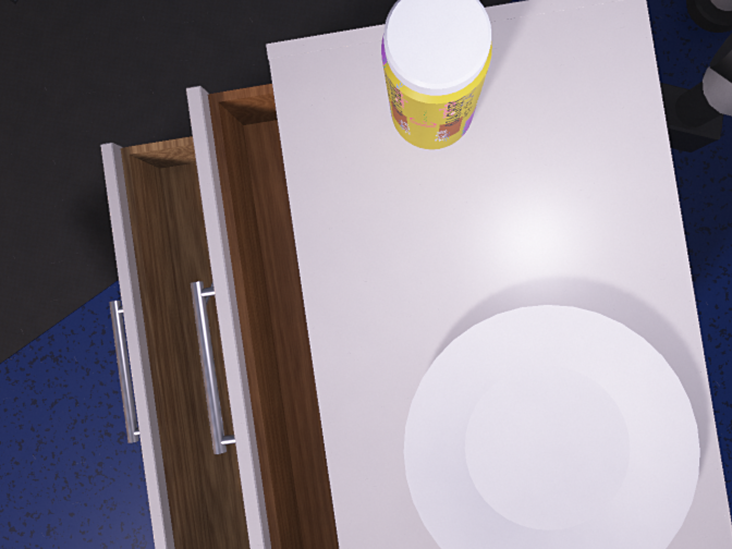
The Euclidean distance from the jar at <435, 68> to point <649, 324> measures 262 mm.
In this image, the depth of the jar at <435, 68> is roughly 320 mm.
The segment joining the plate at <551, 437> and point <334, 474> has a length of 168 mm.
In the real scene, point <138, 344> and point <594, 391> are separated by 430 mm, point to point.
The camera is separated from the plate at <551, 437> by 442 mm.
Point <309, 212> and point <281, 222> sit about 113 mm from each other.
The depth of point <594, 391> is 439 mm.
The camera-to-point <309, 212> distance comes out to 466 mm.
